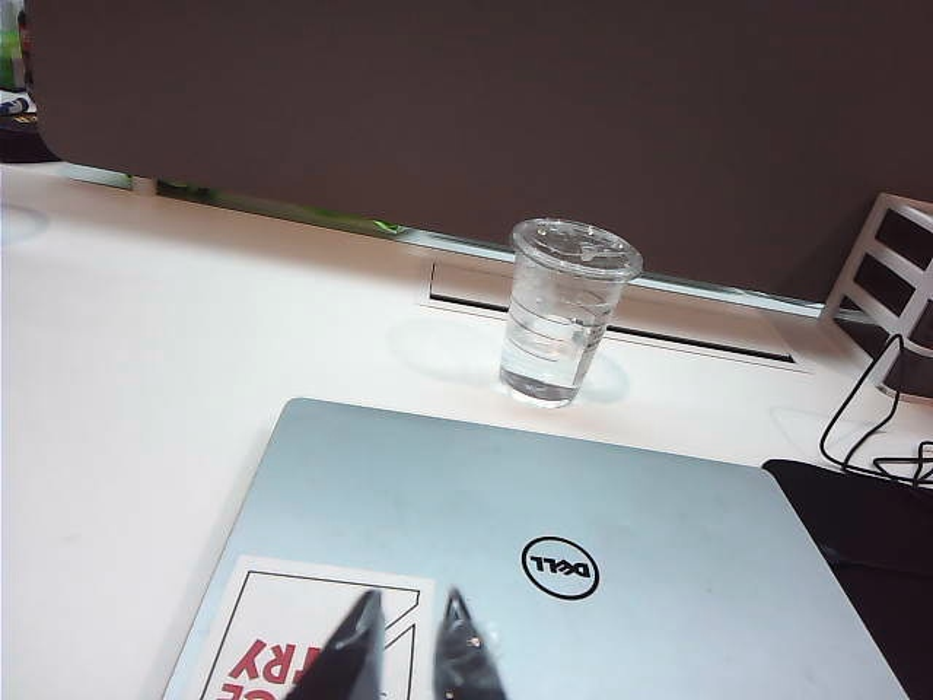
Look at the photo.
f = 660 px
Operator: Scanning the gripper left-to-right across the camera view, does it line up with the cup before or after crossing where it is now?
[a] before
[b] after
Robot: [b] after
Operator: Which side of the laptop would you tap to send it toward the middle of the picture, left or right?
[a] right
[b] left
Robot: [a] right
